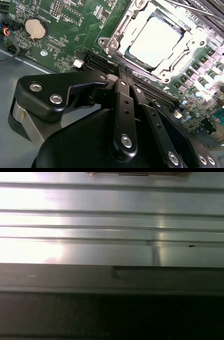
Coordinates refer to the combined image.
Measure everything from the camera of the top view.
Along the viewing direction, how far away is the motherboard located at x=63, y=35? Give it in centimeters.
Approximately 15.0 centimeters.
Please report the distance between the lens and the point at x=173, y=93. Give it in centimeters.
Approximately 18.8 centimeters.
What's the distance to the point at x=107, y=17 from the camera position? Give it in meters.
Approximately 0.140 meters.
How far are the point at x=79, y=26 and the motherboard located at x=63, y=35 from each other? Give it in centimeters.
Approximately 2.1 centimeters.
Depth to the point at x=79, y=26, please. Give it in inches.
Approximately 5.7 inches.
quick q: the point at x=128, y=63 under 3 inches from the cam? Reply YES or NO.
NO.
